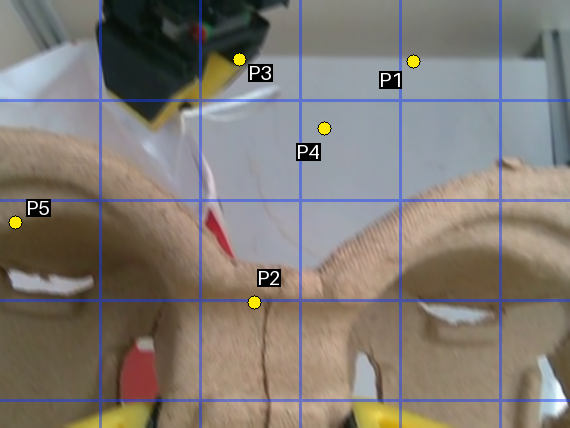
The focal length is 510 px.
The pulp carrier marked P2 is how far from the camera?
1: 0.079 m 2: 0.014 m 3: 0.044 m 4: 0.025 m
1: 0.079 m

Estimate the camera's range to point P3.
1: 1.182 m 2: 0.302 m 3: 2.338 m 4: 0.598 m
2: 0.302 m

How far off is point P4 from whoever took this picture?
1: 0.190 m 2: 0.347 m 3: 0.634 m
3: 0.634 m

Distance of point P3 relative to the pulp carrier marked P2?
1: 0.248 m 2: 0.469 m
1: 0.248 m

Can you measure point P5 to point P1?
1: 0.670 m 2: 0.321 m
1: 0.670 m

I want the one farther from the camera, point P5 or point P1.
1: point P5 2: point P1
2: point P1

